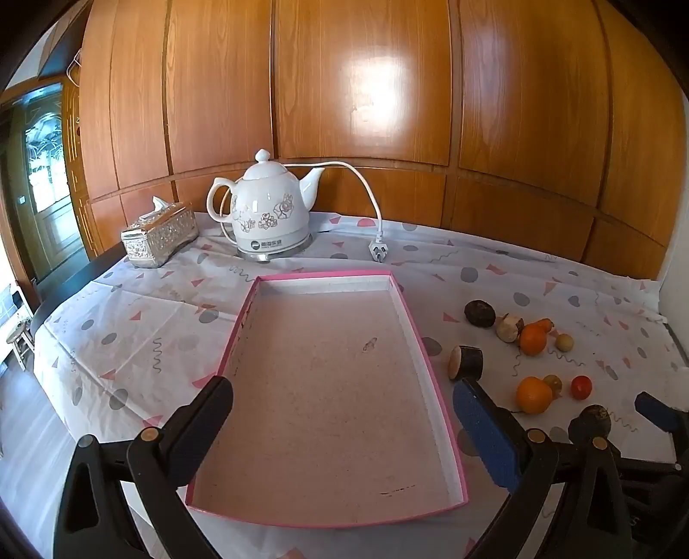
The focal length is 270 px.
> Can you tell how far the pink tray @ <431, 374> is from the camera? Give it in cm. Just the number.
20.9
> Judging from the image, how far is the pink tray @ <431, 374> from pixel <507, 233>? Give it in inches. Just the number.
17.4
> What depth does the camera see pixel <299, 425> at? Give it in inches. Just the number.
7.9
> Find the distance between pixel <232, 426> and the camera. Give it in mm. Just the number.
195
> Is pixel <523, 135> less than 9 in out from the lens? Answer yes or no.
no
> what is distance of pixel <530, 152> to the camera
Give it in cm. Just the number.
36.7
